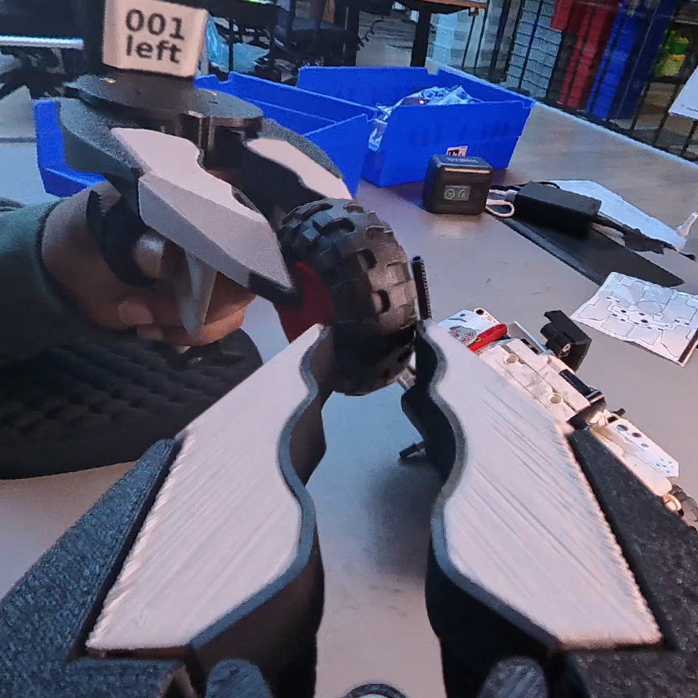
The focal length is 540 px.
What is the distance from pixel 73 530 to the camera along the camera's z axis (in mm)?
77

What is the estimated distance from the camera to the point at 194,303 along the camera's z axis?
0.630 ft

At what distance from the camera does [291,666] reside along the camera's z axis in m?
0.228

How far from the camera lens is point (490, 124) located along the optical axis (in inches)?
30.83

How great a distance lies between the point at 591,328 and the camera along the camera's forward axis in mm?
488

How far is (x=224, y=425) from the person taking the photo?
98 mm

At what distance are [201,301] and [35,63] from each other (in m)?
3.640

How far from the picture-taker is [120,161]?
6.91 inches

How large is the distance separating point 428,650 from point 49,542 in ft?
0.630

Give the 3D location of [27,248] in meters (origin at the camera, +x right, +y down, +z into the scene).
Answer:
(-0.150, -0.046, 0.268)

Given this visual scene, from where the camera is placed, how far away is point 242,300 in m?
0.254

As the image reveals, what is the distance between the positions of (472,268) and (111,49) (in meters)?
0.403

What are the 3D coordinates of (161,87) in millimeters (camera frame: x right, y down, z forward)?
(-77, -109, 239)

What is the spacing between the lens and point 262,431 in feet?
0.315

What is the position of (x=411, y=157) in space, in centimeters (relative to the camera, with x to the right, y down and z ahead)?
(8.6, -25.1, 73.1)
